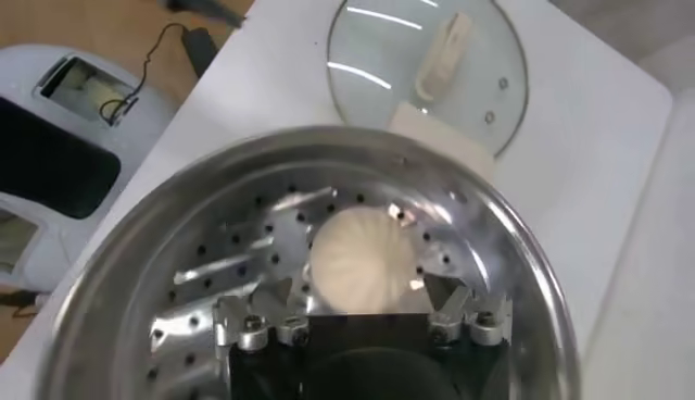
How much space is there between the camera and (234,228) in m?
0.261

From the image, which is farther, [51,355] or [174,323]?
[174,323]

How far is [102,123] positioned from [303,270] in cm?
91.2

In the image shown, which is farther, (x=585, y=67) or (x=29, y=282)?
(x=29, y=282)

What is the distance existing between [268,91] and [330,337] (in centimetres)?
34.6

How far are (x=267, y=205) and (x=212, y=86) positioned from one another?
219 mm

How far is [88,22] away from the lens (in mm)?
1112

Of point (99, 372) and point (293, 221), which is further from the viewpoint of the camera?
point (293, 221)

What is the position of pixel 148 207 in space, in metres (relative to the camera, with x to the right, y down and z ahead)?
(-0.111, 0.000, 0.196)

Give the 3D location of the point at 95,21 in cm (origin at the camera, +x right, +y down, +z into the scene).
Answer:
(-80.3, -58.3, 111.7)

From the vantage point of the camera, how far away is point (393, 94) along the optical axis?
1.501 feet

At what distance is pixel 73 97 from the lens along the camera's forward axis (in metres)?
0.940

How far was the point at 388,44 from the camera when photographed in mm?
461

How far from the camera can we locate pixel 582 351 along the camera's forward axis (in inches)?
18.45

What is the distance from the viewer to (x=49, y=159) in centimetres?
72.9

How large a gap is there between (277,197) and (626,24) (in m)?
0.694

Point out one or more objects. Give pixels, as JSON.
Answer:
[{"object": "baozi", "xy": [362, 260]}]

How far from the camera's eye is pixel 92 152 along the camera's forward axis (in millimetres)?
814
